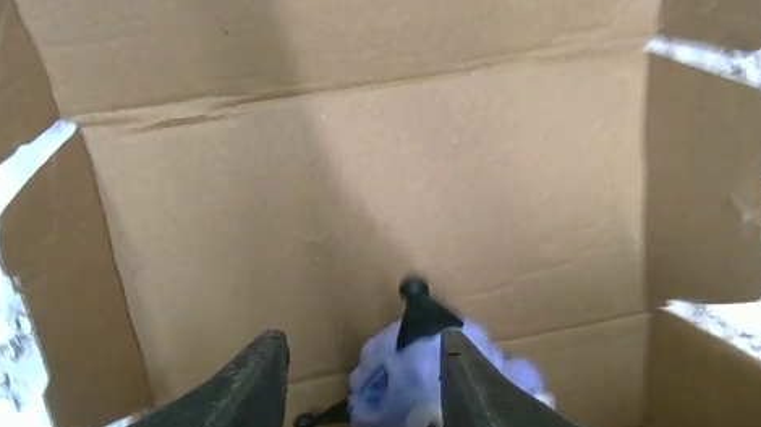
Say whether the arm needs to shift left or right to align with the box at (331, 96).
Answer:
Left.
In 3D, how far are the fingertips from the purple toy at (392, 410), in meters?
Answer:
About 0.036 meters.
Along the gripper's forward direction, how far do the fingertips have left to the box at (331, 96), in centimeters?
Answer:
About 7.7 centimeters.
